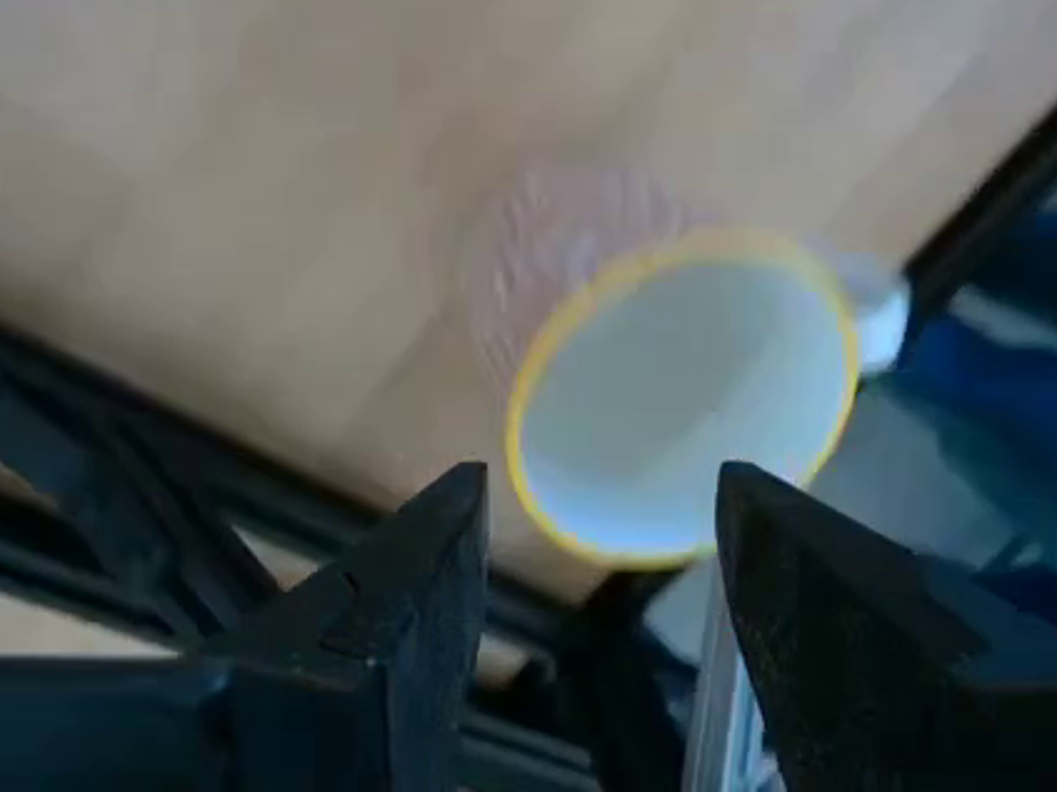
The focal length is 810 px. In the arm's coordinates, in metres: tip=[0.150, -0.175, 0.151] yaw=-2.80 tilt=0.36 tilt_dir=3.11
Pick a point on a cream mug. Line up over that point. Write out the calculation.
Cream mug: at (688, 400)
Going straight down, the gripper lands at: (378, 181)
Gap right in the picture ≈ 0.053 m
Gap up in the picture ≈ -0.031 m
Picture right, in the arm's axes = (cos(yaw), sin(yaw)) = (cos(-2.80), sin(-2.80)) = (-0.942, -0.335)
Picture up, in the arm's axes = (-sin(yaw), cos(yaw)) = (0.335, -0.942)
Move = gap right × picture right + gap up × picture up = 0.053 × (-0.942, -0.335) + (-0.031) × (0.335, -0.942) = (-0.060, 0.011) m
Goal = tip + move = (0.150, -0.175) + (-0.060, 0.011) = (0.090, -0.164) m
Distance to move = √((-0.060)² + 0.011²) = 0.061 m
Already lined up (within 0.02 m)? 0.061 ≥ 0.02, so no
